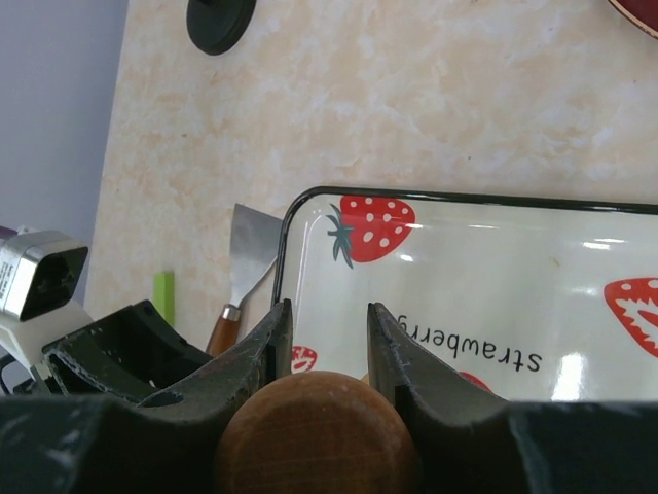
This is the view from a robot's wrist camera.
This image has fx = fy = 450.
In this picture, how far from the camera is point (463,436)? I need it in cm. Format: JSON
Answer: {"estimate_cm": 4.3}
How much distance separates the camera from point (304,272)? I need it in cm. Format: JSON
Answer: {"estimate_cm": 40.8}
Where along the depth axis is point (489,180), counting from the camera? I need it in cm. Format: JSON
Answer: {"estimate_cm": 31.0}
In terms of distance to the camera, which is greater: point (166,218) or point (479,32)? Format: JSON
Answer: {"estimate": "point (166,218)"}
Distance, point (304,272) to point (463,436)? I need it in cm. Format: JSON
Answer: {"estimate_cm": 36.7}
